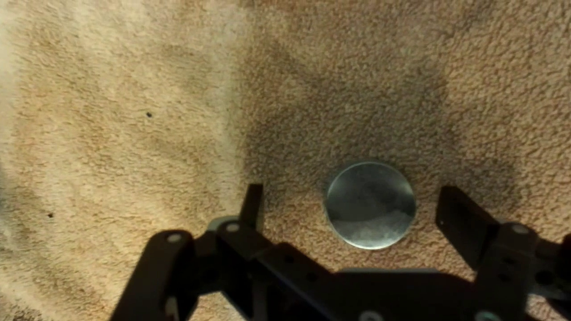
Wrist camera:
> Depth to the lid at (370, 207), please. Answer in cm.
15.5 centimetres.
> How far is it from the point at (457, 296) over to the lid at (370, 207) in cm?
7.0 centimetres.
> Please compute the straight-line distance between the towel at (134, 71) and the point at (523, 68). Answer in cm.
19.7 centimetres.
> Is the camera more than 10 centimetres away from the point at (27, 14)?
Yep.
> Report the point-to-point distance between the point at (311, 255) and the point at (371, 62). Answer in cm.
10.2 centimetres.
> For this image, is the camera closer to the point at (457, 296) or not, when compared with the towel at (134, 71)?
Yep.
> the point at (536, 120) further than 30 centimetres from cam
Nope.
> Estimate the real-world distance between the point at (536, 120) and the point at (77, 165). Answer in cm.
24.2 centimetres.
